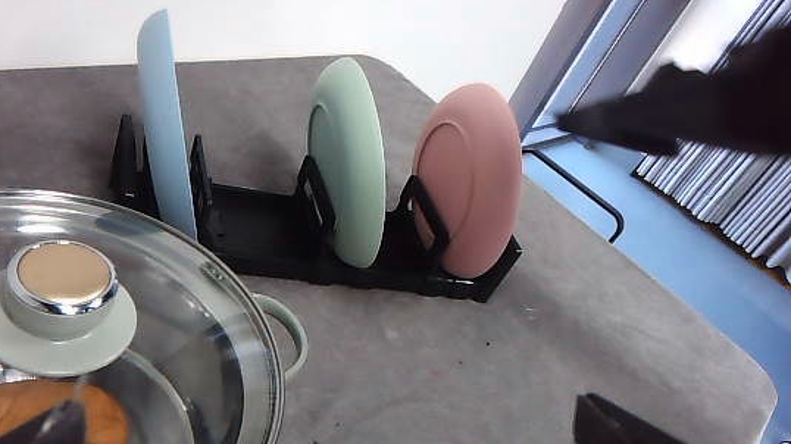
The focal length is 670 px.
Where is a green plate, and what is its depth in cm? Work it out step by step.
Location: (344, 137)
Endpoints: (334, 62), (360, 266)
Span in the image = √((360 - 334)² + (266 - 62)²) = 206 px
Actual span ≈ 19.0 cm
Depth = focal length × actual span / span in the image = 670 × 19.0 / 206 = 61.8 cm
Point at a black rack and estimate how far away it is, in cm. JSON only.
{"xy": [272, 234], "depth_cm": 68.3}
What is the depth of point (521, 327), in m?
0.736
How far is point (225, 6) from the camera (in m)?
0.909
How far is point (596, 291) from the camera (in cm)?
85.3
